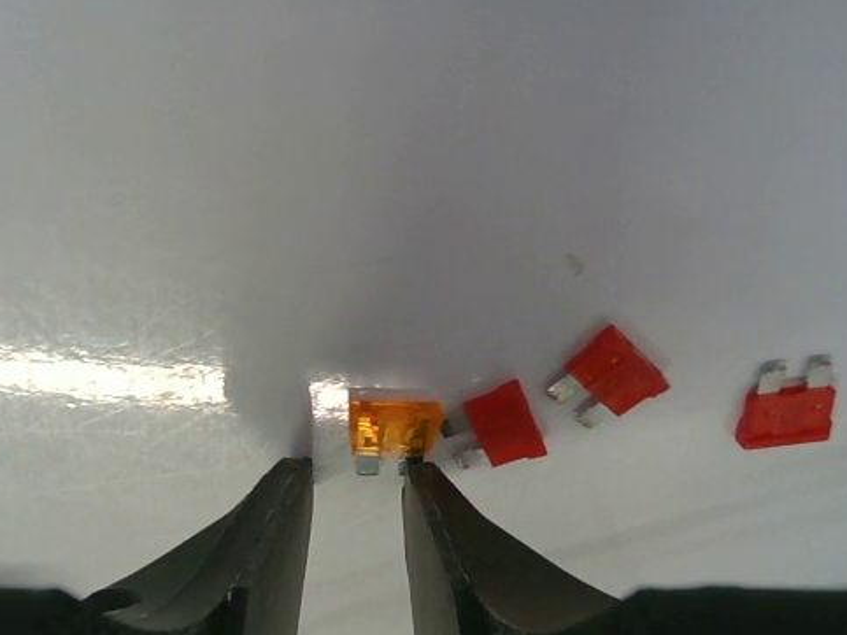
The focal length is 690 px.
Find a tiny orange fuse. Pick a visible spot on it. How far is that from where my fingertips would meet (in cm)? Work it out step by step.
Where the fingertips would meet: at (343, 474), depth ≈ 14.9 cm
Tiny orange fuse: at (397, 425), depth ≈ 14.4 cm
Ahead = object depth − fingertip depth = 14.4 − 14.9 = -0.5 cm
Right of the fingertips ≈ 1.1 cm
Down from the fingertips ≈ -1.1 cm
Distance = √(ahead² + right² + down²) = √((-0.5)² + 1.1² + (-1.1)²) = 1.6 cm
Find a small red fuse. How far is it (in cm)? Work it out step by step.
Pixel: (782, 411)
Edges: (744, 407), (833, 397)
Span in the image = √((833 − 744)² + (407 − 397)²) = 90 px
True span ≈ 1.8 cm
Depth = focal length × true span ÷ span in the image = 690 × 1.8 ÷ 90 = 13.8 cm
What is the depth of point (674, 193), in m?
0.119
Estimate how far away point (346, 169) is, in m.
0.114
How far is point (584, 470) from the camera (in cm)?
15.4
